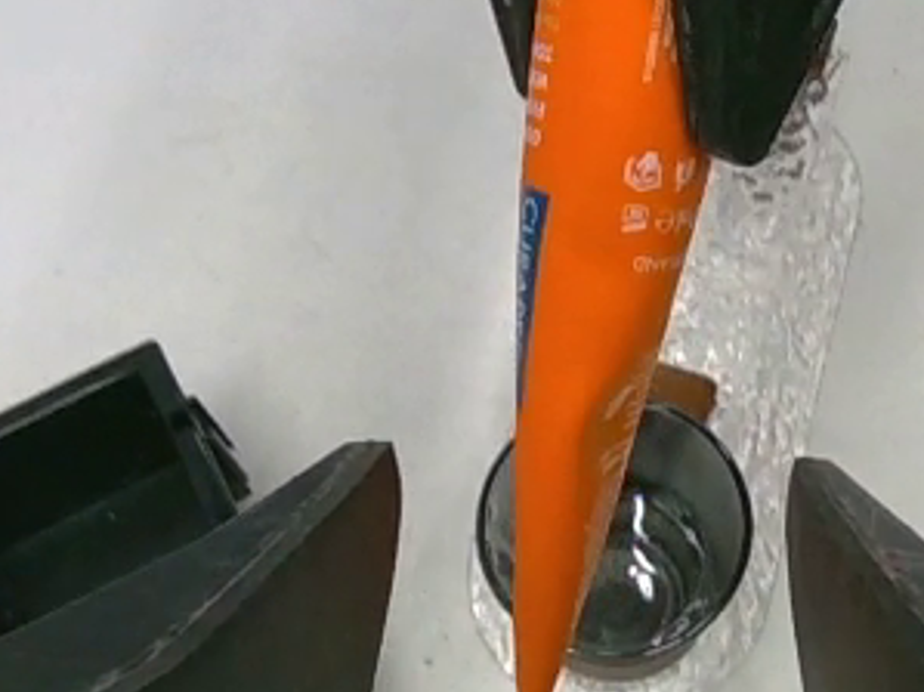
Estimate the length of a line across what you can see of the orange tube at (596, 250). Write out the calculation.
Real size ≈ 2.3 cm
Edge pixels: (520, 246), (684, 256)
Apparent size = √((684 - 520)² + (256 - 246)²) = 164 px
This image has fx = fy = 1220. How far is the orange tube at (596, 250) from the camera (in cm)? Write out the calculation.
Distance = focal length · real size / apparent size = 1220 · 2.3 / 164 = 17.1 cm
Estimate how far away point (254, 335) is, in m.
0.515
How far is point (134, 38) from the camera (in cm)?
58.4
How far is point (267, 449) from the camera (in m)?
0.492
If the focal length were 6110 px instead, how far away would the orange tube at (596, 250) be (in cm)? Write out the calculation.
Distance = focal length · real size / apparent size = 6110 · 2.3 / 164 = 85.7 cm
